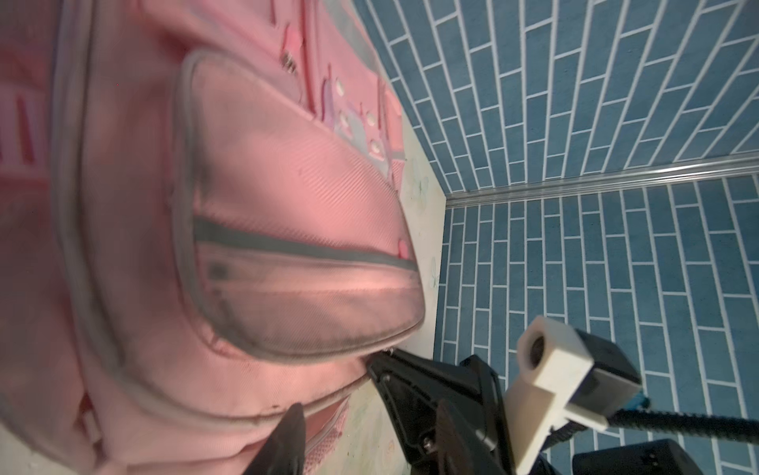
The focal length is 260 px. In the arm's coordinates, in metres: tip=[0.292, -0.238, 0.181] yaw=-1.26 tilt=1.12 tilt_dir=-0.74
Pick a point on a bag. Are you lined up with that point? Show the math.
Bag: pixel (209, 279)
Going straight down, the gripper lands at: (247, 375)
Error right in the picture: about -0.022 m
Error up in the picture: about 0.043 m
Picture right, in the arm's axes = (cos(yaw), sin(yaw)) = (cos(-1.26), sin(-1.26)) = (0.306, -0.952)
Picture up, in the arm's axes = (-sin(yaw), cos(yaw)) = (0.952, 0.306)
Move = error right * picture right + error up * picture up = -0.022 * (0.306, -0.952) + 0.043 * (0.952, 0.306) = (0.034, 0.034) m
Goal = tip + move = (0.292, -0.238) + (0.034, 0.034) = (0.326, -0.204) m
Distance to move = sqrt(0.034^2 + 0.034^2) = 0.048 m
Lined up (within 0.02 m)? 0.048 >= 0.02, so no
